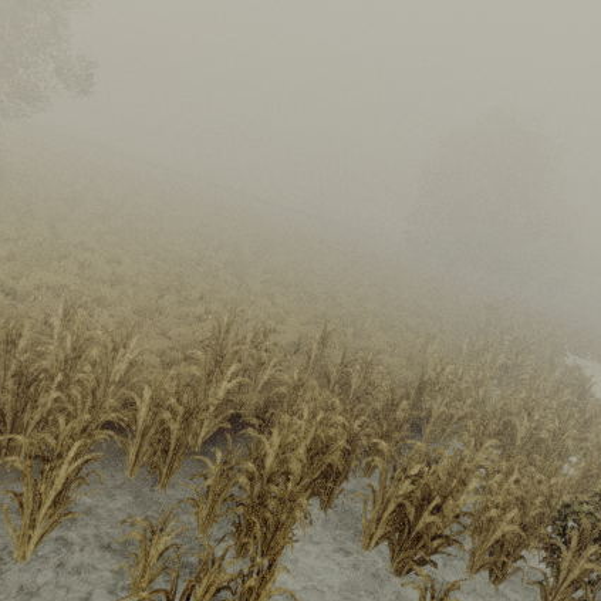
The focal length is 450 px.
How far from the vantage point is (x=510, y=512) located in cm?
678

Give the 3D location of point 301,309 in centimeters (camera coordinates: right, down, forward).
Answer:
(13, 30, 1750)

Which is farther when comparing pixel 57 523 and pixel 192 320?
pixel 192 320

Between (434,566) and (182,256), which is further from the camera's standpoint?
(182,256)

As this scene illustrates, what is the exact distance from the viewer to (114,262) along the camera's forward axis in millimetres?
15667

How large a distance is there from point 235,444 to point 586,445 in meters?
8.66

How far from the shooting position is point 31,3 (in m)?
19.2

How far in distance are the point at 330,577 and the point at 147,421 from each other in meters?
3.38

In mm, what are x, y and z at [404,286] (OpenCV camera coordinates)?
(7341, -1019, 31169)

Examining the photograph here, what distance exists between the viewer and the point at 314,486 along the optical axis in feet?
25.0

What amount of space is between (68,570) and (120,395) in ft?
8.90

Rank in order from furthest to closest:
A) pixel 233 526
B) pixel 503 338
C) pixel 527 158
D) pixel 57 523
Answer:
pixel 527 158 > pixel 503 338 > pixel 233 526 > pixel 57 523

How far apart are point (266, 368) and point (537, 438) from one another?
258 inches

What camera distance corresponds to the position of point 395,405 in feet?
30.6

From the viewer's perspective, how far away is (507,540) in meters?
6.77

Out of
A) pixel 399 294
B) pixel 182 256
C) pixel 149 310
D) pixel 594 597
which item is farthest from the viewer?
pixel 399 294

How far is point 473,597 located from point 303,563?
9.00ft

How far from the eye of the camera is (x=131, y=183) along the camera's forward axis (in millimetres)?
30349

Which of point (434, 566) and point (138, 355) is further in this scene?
point (138, 355)

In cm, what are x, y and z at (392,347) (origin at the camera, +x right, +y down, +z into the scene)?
(352, 174, 1683)
